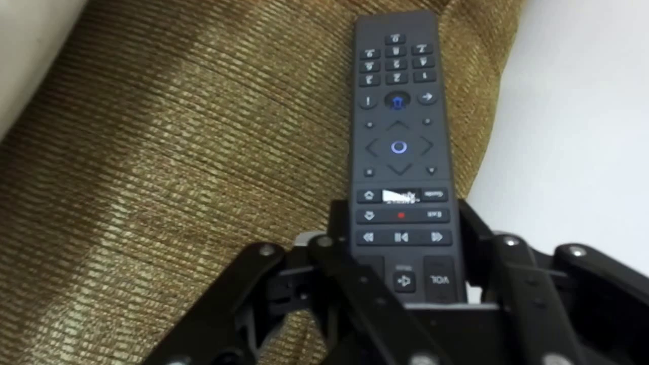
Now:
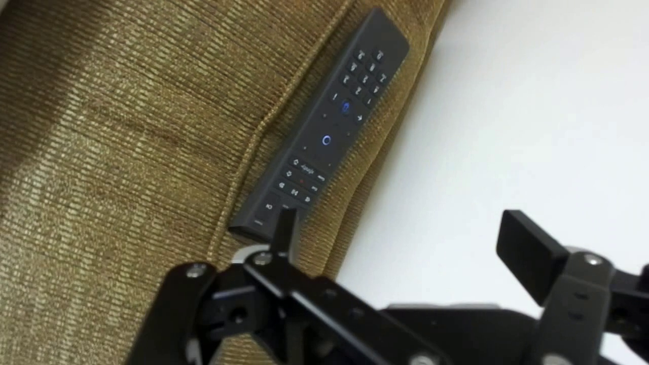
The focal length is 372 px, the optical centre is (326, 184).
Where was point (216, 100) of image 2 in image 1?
[292, 190]
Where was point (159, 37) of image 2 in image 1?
[223, 124]
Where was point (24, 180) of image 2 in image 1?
[54, 327]
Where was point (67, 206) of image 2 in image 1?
[110, 356]
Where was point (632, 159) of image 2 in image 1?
out of view
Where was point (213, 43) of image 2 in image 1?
[287, 123]
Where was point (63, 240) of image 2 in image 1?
out of view
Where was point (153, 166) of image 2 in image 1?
hidden
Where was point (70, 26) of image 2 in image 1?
[114, 120]
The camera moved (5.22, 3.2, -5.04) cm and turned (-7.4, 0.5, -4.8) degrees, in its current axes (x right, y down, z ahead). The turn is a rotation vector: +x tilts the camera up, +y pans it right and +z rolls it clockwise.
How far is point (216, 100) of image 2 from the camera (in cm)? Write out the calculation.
In image 1: (292, 190)
Lens distortion: small
With the camera's turn undone = (292, 190) rotated by (7.4, -0.5, 4.8) degrees = (290, 139)
Disparity in x = 290 - 216 = 74 px
Pixels from centre = 290 - 326 = -36 px
Depth = (focal length * move right - pixels from centre * move ahead) / disparity = (372 * 5.22 - (-36) * (-5.04)) / 74 = (1941.84 - 181.44) / 74 = 1760.4 / 74 = 23.8 cm
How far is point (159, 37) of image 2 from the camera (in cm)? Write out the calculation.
In image 1: (223, 124)
Lens distortion: small
With the camera's turn undone = (223, 124) rotated by (7.4, -0.5, 4.8) degrees = (224, 64)
Disparity in x = 224 - 159 = 65 px
Pixels from centre = 224 - 326 = -102 px
Depth = (focal length * move right - pixels from centre * move ahead) / disparity = (372 * 5.22 - (-102) * (-5.04)) / 65 = (1941.84 - 514.08) / 65 = 1427.76 / 65 = 22.0 cm
